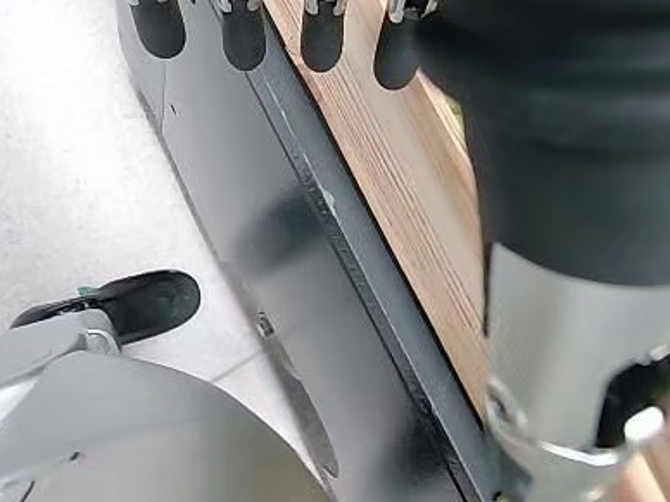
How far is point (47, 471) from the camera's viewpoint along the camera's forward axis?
0.188 m

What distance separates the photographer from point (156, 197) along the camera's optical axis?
2.697 feet

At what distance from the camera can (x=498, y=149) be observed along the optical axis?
66 mm

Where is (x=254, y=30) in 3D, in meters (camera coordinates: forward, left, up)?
(0.172, 0.026, 0.072)

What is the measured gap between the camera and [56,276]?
749 millimetres

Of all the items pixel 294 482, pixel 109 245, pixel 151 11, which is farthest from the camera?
pixel 109 245

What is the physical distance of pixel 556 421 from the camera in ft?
0.318

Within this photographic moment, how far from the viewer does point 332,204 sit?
25.1cm

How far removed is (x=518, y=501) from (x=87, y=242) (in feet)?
2.507

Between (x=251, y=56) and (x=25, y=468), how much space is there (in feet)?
0.542

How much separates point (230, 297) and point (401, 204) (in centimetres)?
63.7

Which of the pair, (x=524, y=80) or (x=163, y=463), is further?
(x=163, y=463)

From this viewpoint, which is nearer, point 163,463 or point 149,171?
point 163,463

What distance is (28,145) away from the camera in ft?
2.502

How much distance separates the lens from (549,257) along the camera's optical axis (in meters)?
0.072

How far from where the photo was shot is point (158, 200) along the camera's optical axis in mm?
822

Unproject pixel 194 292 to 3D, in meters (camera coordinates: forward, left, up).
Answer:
(0.636, 0.166, -0.048)

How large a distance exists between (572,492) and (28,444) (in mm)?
190

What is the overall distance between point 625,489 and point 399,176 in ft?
0.464

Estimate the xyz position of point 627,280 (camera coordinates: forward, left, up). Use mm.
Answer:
(71, -37, -4)

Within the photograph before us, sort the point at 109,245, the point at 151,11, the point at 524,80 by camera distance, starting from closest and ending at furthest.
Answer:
the point at 524,80 < the point at 151,11 < the point at 109,245

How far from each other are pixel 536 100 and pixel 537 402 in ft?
0.191

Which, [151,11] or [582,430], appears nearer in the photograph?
[582,430]
